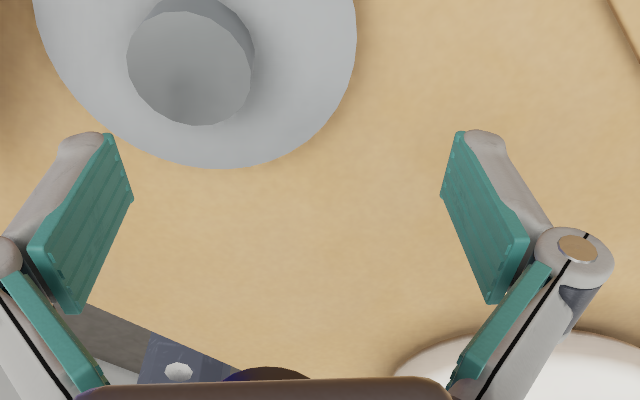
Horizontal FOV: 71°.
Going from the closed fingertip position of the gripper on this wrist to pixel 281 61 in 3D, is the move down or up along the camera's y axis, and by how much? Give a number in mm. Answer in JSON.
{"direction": "up", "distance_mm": 42}

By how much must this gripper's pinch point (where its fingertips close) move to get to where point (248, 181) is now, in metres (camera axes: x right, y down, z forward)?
(-0.028, 0.001, 0.102)

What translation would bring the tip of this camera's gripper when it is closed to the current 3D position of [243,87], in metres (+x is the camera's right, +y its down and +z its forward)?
(-0.017, -0.029, 0.023)

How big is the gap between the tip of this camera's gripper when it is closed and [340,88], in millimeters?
64

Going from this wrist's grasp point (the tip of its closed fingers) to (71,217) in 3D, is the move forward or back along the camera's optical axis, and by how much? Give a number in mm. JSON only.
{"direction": "back", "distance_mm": 33}

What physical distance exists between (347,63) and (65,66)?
110mm

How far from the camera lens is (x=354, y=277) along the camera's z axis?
0.293 metres

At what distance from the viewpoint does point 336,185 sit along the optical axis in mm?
241

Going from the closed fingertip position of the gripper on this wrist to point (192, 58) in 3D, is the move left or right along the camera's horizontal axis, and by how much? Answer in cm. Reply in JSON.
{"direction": "left", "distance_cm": 3.3}

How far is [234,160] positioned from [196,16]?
76 mm

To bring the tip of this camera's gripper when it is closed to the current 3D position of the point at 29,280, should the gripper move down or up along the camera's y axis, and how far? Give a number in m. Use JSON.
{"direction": "down", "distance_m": 0.027}

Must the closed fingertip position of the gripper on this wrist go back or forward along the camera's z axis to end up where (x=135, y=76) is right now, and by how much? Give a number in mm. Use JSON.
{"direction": "forward", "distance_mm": 19}

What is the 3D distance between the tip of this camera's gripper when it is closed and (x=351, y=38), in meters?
0.067

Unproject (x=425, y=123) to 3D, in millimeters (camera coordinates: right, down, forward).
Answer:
(51, -37, 217)

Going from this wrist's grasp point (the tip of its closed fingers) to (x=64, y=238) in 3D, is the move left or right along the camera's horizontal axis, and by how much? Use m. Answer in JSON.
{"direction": "left", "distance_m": 0.047}

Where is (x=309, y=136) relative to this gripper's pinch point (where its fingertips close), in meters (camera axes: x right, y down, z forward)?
(0.005, -0.018, 0.066)

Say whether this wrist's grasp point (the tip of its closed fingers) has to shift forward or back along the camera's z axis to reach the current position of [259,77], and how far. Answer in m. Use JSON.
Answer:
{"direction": "forward", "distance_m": 0.040}

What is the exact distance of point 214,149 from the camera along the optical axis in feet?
0.649

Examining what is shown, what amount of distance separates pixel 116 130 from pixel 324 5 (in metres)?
0.104

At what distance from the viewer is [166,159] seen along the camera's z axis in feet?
0.681
